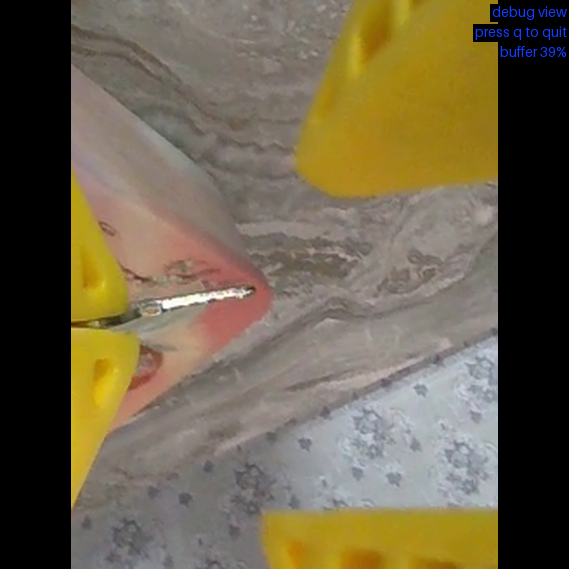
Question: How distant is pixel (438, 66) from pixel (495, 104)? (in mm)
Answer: 12mm

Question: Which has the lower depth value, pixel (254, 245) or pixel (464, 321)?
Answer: pixel (254, 245)

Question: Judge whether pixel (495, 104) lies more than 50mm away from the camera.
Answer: yes

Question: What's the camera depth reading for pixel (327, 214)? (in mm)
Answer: 415mm

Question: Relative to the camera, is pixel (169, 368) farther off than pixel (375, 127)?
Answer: yes

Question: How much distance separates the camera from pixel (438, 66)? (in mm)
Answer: 92mm

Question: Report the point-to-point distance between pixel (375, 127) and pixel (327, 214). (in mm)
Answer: 311mm

